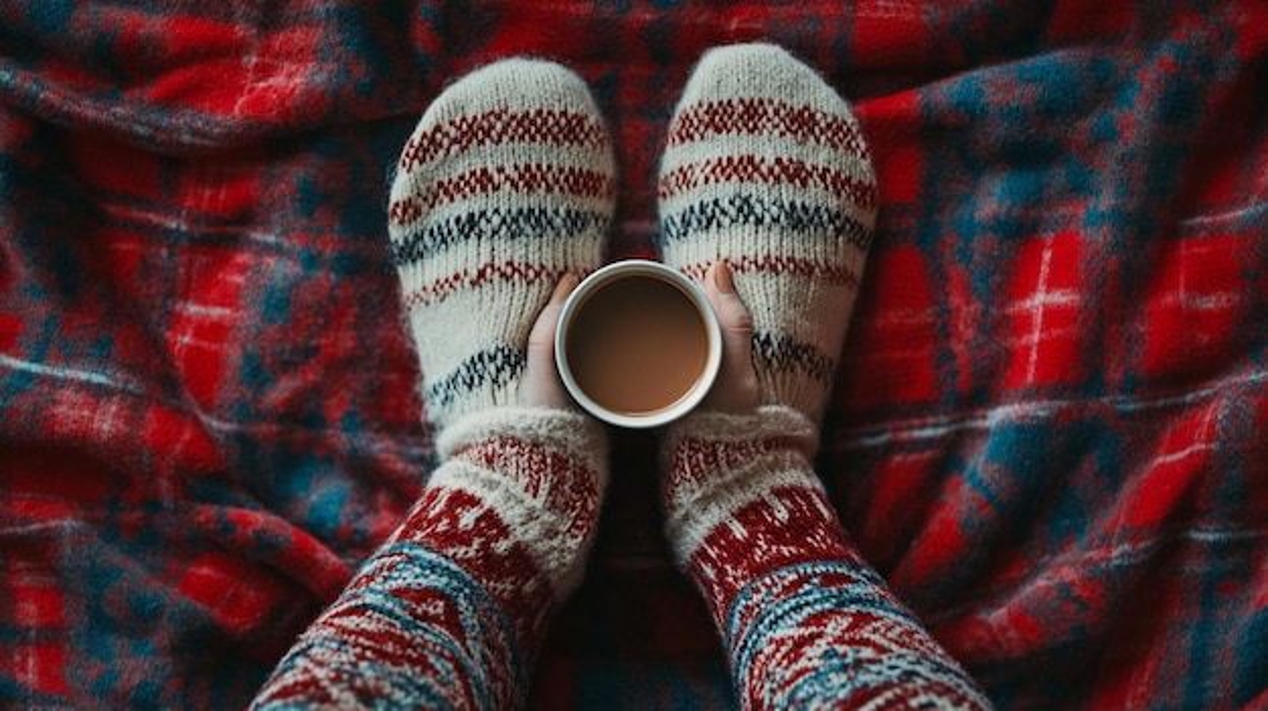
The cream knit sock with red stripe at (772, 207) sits 37 inches from the camera.
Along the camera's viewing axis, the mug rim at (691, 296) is 34 inches out.
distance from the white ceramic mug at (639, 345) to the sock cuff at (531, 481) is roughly 3 inches
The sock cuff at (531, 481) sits 35 inches from the camera.
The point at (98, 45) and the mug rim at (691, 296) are 14 inches apart.
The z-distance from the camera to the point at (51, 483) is 36 inches.
